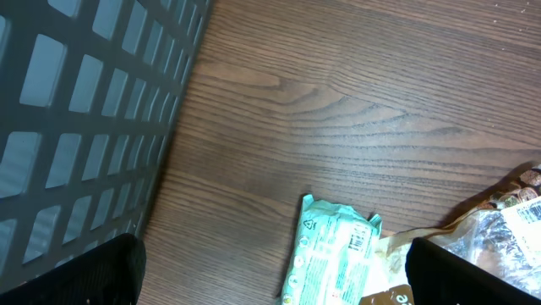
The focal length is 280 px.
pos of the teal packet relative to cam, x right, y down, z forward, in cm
(6.1, 7.9, 25.7)
